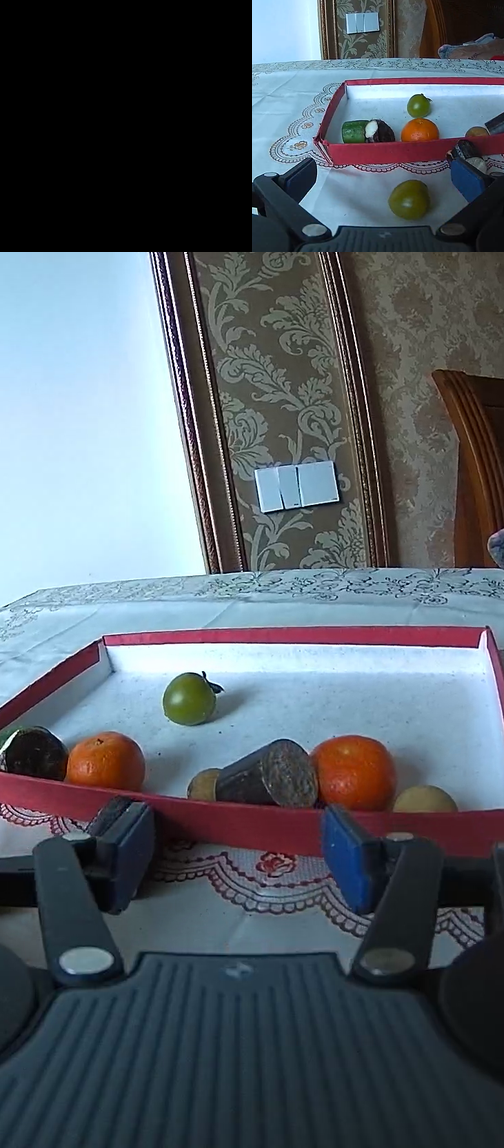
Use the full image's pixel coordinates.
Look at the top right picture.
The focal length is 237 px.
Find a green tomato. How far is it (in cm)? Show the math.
Pixel: (418, 106)
Edges: (406, 106), (430, 106)
Size in pixels = 430 - 406 = 24 px
True size ≈ 3.5 cm
Depth = focal length * true size / size in pixels = 237 * 3.5 / 24 = 34.6 cm
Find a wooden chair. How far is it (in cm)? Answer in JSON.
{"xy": [469, 17], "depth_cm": 148.8}
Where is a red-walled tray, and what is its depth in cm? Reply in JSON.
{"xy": [387, 150], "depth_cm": 23.6}
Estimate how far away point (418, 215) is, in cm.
17.3
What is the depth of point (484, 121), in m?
0.331
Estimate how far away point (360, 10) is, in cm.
101.1
